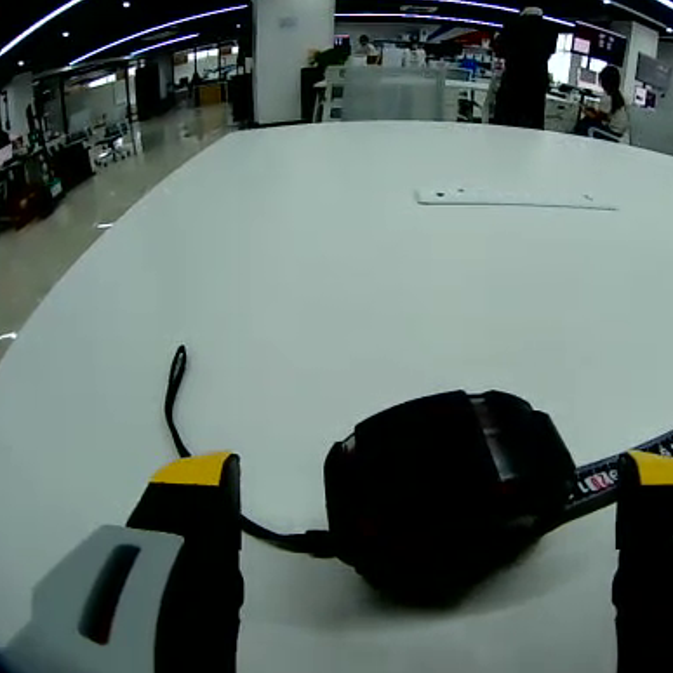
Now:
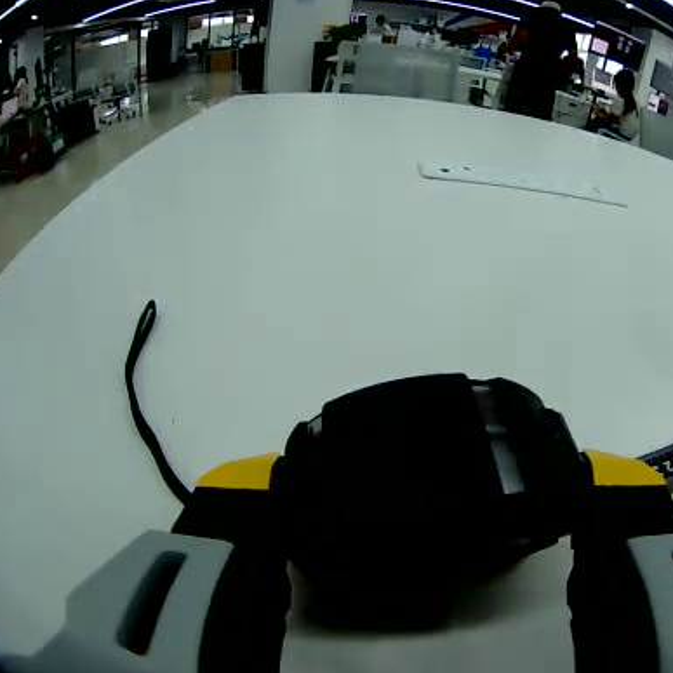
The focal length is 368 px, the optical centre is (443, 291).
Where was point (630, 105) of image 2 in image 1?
[617, 101]
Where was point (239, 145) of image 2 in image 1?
[241, 185]
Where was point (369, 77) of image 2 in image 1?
[358, 100]
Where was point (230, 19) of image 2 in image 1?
[215, 52]
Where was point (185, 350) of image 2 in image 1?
[219, 388]
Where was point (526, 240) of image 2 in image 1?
[523, 256]
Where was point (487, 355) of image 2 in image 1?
[495, 369]
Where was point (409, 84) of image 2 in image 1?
[398, 103]
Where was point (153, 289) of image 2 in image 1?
[176, 331]
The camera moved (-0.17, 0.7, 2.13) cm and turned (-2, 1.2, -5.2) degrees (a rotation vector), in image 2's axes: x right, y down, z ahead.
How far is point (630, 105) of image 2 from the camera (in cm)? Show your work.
In image 1: (617, 101)
Lens distortion: too large to triangulate
Depth by eye: about 256.8 cm
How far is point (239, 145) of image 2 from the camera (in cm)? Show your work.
In image 1: (241, 185)
Lens distortion: too large to triangulate
Depth by eye: about 42.9 cm
